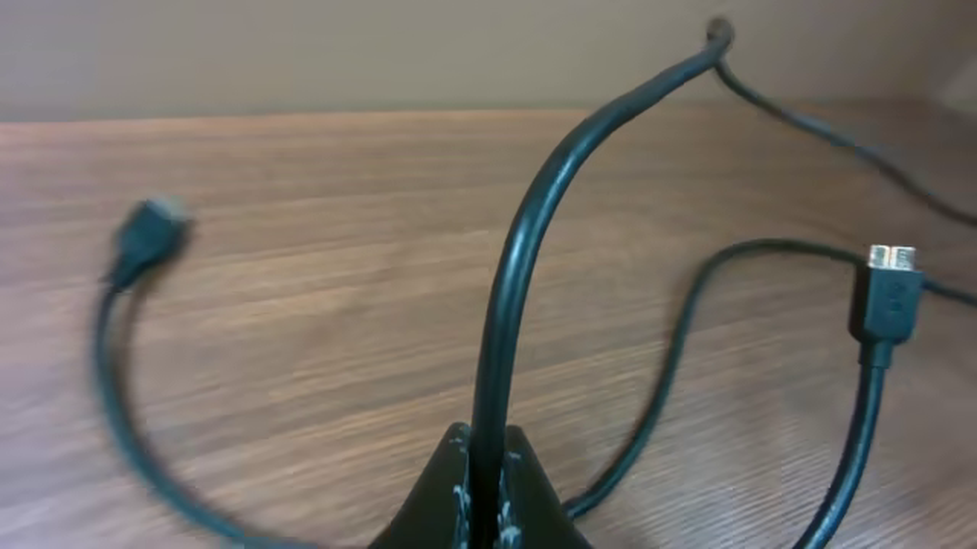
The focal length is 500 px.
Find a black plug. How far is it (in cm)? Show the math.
Location: (150, 237)
Edges: (124, 222), (163, 261)
Apparent size = sqrt((163 - 124)^2 + (261 - 222)^2) = 55 px
Actual size: about 2.4 cm
Depth = focal length * actual size / apparent size = 500 * 2.4 / 55 = 21.8 cm
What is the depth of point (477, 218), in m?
0.288
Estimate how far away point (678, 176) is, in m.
0.367
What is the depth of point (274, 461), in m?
0.171
